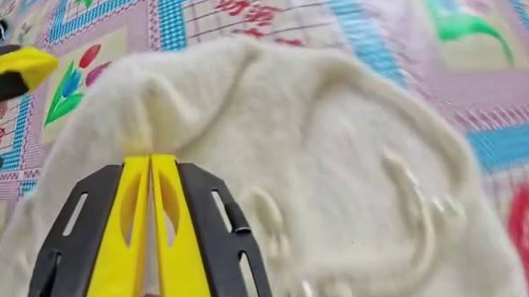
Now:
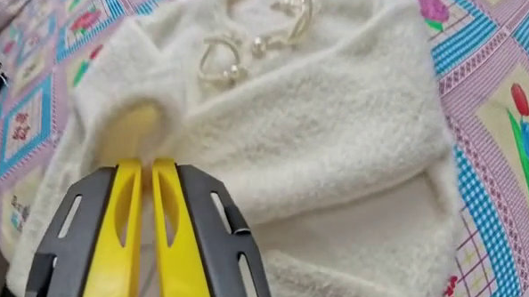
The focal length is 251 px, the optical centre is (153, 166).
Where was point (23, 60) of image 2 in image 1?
[26, 10]
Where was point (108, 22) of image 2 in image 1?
[119, 1]
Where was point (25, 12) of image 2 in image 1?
out of view
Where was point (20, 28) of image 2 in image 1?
out of view
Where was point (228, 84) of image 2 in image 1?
out of view
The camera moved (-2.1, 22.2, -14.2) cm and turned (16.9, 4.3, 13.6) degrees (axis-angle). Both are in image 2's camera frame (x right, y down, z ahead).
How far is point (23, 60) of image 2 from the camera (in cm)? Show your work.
In image 1: (26, 10)
Lens distortion: too large to triangulate
Depth by eye ≈ 80.4 cm
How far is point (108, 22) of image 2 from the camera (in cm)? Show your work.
In image 1: (119, 1)
Lens distortion: too large to triangulate
Depth by eye ≈ 55.0 cm
